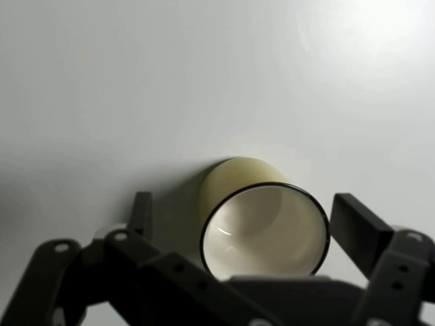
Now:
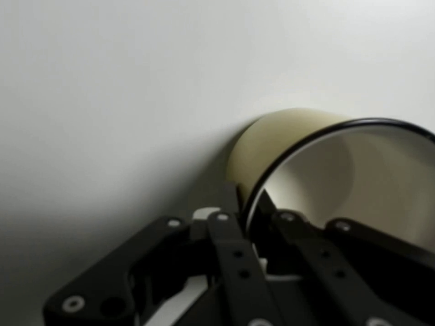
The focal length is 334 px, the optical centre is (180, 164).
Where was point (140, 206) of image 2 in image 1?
[151, 181]
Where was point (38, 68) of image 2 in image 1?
[116, 65]
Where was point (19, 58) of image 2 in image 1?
[105, 54]
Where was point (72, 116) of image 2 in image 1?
[127, 104]
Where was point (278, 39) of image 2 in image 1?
[277, 97]
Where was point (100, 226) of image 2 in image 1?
[117, 187]
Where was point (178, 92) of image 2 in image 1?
[204, 110]
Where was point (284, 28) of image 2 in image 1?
[283, 92]
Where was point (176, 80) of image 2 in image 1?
[205, 102]
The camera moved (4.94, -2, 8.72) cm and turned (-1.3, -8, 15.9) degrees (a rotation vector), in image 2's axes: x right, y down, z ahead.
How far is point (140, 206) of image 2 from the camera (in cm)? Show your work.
Match in image 1: (151, 181)
Lens distortion: small
Without the rotation = (151, 181) rotated by (1.3, 8, -15.9) degrees = (202, 174)
Shift in x = 202 − 140 = 62 px
Pixels from centre = 202 − 180 = 22 px
Depth = (focal length × move right − pixels from centre × move ahead) ÷ shift = (334 × 4.94 − 22 × 8.72) ÷ 62 = (1649.96 − 191.84) ÷ 62 = 1458.12 ÷ 62 = 23.5 cm
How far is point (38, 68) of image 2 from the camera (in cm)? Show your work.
Match in image 1: (116, 65)
Lens distortion: small
Without the rotation = (116, 65) rotated by (1.3, 8, -15.9) degrees = (137, 74)
Shift in x = 137 − 38 = 99 px
Pixels from centre = 137 − 180 = -43 px
Depth = (focal length × move right − pixels from centre × move ahead) ÷ shift = (334 × 4.94 − (-43) × 8.72) ÷ 99 = (1649.96 − (-374.96)) ÷ 99 = 2024.92 ÷ 99 = 20.5 cm
